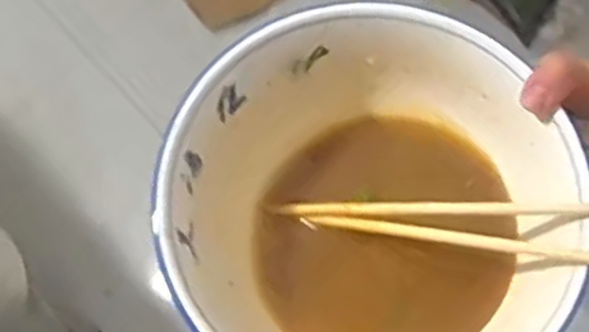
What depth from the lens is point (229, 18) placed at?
1494mm

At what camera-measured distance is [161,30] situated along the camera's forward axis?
57.30 inches

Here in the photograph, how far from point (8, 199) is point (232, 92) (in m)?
1.030

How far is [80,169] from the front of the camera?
1.431 meters

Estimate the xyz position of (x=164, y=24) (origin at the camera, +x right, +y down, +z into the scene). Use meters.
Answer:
(-0.227, -0.246, 1.457)

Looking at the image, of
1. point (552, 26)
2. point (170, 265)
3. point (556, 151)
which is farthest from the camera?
point (552, 26)

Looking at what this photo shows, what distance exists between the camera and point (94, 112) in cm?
144.2

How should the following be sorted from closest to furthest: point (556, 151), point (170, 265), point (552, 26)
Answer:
point (170, 265), point (556, 151), point (552, 26)

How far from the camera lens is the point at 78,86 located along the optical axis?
4.740ft

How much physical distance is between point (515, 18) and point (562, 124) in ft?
3.469

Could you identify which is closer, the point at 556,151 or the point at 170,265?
the point at 170,265

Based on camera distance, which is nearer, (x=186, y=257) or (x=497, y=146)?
(x=186, y=257)

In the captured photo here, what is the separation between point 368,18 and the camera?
0.424 m

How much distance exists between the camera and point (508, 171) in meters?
0.448

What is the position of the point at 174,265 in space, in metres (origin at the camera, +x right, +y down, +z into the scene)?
(-0.054, 0.045, 0.372)

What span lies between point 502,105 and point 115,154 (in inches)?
43.11

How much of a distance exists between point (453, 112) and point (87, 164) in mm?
1080

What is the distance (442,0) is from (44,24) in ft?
2.299

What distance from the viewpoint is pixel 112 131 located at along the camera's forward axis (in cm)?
144.3

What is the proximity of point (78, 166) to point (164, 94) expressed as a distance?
0.629ft

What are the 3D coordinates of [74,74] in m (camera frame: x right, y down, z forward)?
(-0.379, -0.157, 1.447)

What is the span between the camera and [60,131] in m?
1.438

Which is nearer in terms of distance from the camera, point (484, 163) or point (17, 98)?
point (484, 163)
